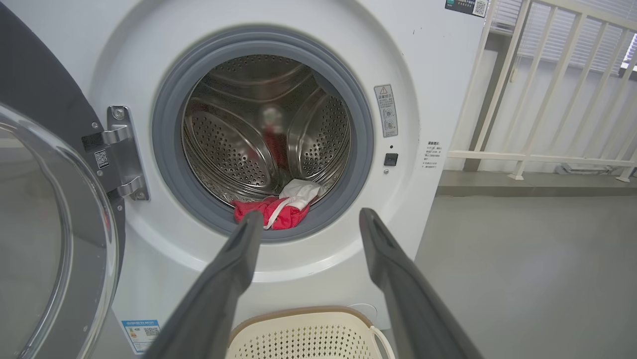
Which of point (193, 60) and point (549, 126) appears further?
point (549, 126)

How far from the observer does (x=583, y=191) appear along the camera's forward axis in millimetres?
1387

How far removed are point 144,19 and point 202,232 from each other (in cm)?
30.8

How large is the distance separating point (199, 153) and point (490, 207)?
4.462 feet

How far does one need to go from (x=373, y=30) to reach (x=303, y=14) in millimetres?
94

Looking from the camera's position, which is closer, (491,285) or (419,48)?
(419,48)

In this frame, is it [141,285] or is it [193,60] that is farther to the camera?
[141,285]

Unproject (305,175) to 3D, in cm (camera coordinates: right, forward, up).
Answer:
(-3.9, 73.9, -0.3)

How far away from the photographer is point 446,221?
3.614ft

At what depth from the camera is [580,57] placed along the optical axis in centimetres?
129.3

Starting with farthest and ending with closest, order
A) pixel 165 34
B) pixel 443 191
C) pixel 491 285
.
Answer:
pixel 443 191, pixel 491 285, pixel 165 34

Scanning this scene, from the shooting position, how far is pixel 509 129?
4.679ft

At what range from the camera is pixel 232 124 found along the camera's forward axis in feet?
2.233

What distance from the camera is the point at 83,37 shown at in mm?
256

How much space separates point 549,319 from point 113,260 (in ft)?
3.297

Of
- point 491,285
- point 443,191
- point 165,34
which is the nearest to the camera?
point 165,34

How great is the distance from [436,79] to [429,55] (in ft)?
0.119

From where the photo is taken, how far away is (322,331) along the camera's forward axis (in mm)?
501

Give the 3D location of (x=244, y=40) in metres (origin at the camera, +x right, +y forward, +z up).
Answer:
(-0.092, 0.300, 0.168)

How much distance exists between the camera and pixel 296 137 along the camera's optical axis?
2.326ft

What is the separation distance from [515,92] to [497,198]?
0.628 metres

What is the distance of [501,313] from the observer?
66.5 cm

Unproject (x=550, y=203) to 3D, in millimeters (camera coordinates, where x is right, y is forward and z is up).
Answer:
(1283, 1284, -157)
